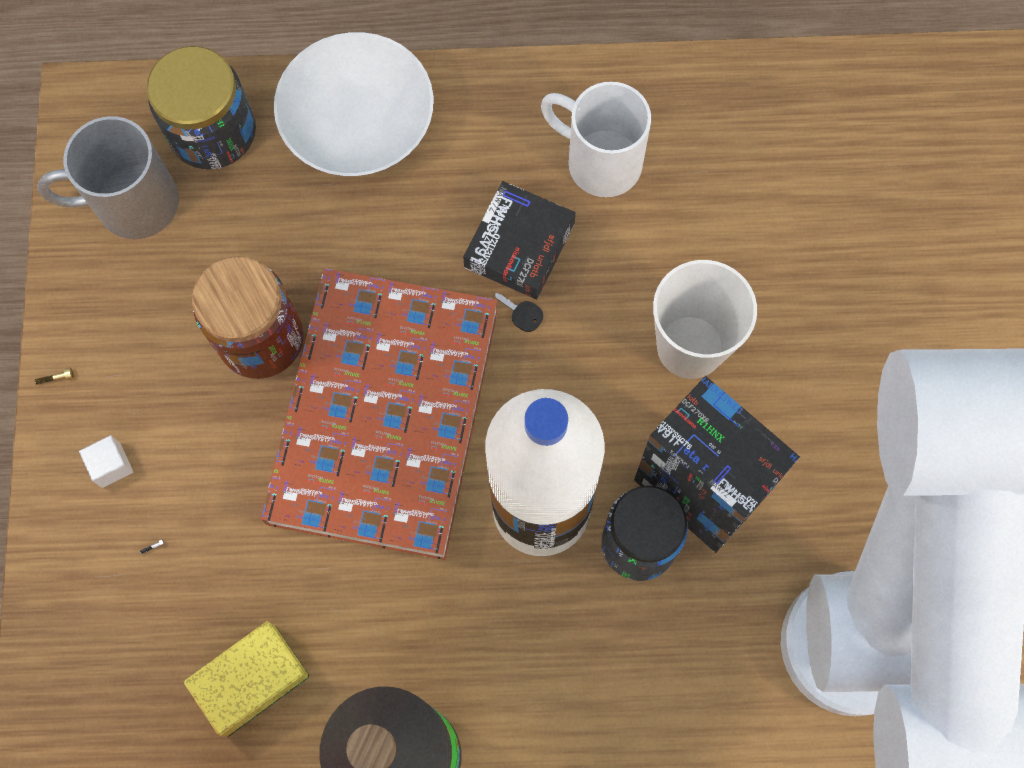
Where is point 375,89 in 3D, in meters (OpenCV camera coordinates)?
(-0.135, -0.292, 1.327)

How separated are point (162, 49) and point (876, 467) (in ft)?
5.012

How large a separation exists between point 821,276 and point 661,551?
34.4 centimetres

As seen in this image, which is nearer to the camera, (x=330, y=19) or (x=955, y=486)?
(x=955, y=486)

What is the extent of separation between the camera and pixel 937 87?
4.349 ft

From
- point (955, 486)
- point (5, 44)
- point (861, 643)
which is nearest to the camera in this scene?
point (955, 486)

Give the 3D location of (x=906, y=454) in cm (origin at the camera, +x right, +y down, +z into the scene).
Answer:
(24.1, 4.3, 81.7)

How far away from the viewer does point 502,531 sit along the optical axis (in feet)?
3.854

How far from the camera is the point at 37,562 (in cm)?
120.1

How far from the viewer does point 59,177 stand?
1.216 metres

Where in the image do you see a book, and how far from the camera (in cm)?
(381, 414), 120.5 cm

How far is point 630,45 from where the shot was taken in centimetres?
134.2

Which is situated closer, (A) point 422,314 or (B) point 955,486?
(B) point 955,486

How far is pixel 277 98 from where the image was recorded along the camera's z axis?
50.89 inches

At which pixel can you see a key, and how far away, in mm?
(523, 313), 1259 mm

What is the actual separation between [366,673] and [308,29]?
1403mm

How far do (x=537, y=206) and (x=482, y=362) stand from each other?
0.532 ft

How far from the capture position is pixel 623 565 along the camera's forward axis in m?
1.136

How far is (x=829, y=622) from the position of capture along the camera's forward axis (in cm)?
102.8
